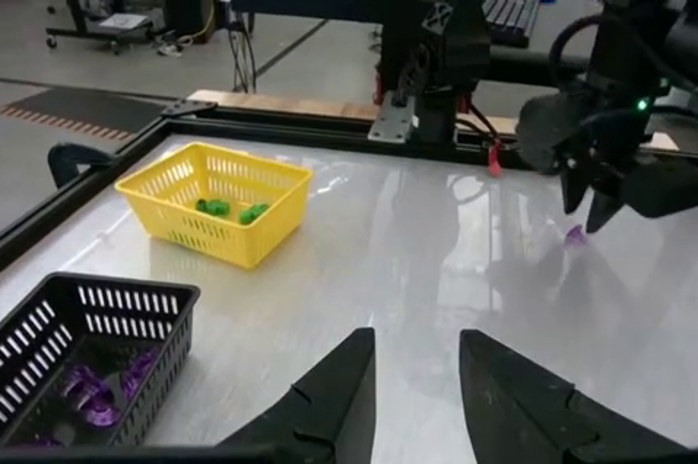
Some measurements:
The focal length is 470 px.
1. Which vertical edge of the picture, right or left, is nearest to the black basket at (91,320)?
left
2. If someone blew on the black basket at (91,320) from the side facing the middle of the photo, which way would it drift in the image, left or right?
left
